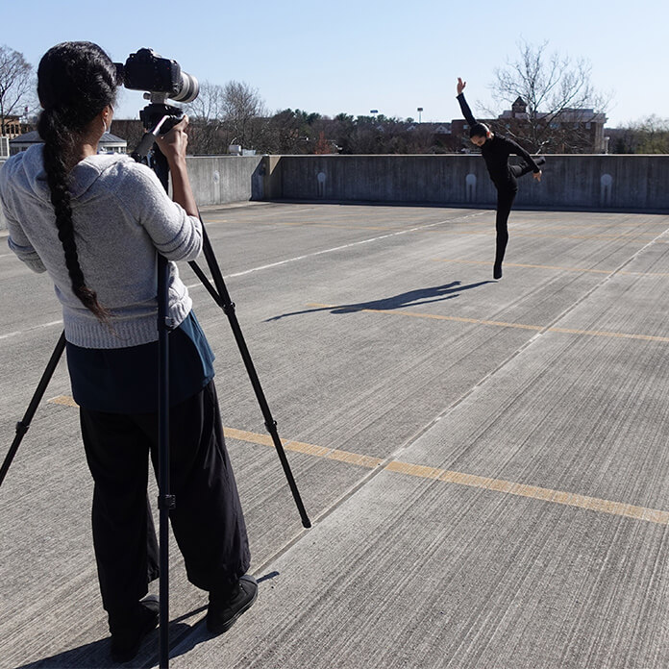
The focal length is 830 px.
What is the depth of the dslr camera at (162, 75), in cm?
274.8
